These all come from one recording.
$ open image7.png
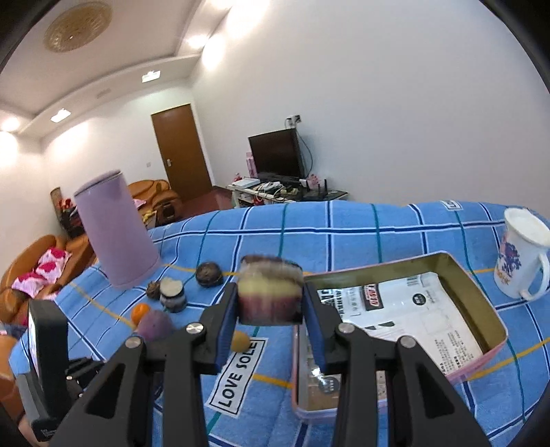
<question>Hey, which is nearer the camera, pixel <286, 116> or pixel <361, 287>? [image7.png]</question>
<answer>Pixel <361, 287>.</answer>
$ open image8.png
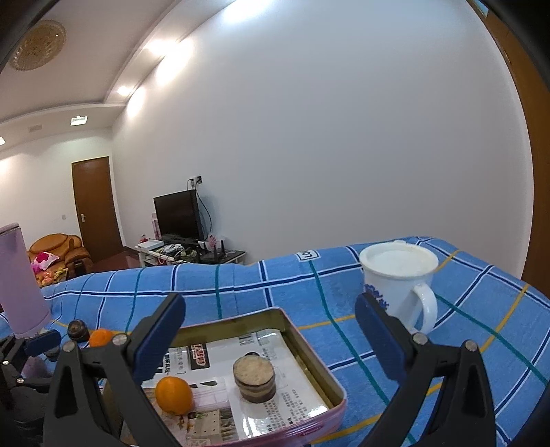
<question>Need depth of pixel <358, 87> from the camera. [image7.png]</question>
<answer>Around 1.000 m.</answer>
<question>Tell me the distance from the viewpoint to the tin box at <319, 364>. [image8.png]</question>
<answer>Around 0.145 m.</answer>
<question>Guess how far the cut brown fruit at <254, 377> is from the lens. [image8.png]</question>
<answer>Around 0.147 m.</answer>
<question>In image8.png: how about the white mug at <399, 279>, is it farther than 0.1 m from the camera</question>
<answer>Yes.</answer>
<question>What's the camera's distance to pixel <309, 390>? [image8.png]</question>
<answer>Around 0.156 m.</answer>
